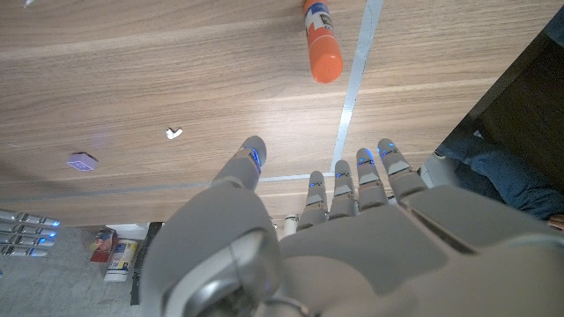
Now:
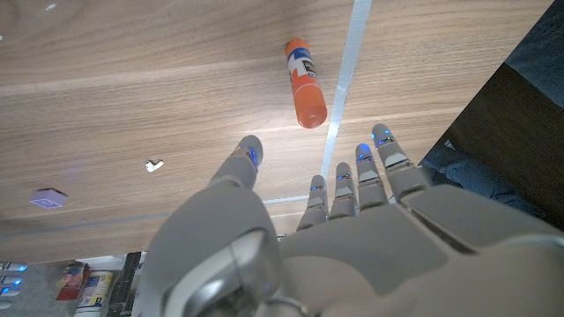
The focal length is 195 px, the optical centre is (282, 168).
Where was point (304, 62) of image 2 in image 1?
[321, 15]
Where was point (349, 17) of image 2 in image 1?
out of view
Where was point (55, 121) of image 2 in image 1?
[86, 84]
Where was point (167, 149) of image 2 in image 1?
[186, 116]
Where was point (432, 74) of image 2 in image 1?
[462, 37]
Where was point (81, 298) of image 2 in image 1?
[111, 261]
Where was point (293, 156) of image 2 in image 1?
[308, 129]
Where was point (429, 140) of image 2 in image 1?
[455, 116]
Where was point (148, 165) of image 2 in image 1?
[168, 132]
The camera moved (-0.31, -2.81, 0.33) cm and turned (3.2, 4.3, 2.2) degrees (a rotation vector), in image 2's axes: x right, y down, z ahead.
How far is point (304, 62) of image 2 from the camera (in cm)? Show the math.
Match in image 1: (321, 15)
Lens distortion: small, but non-square pixels can throw off triangulation
Depth by eye ≈ 19.3 cm
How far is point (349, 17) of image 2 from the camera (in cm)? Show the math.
Match in image 1: out of view, so can't triangulate
Depth by eye ≈ 20.6 cm
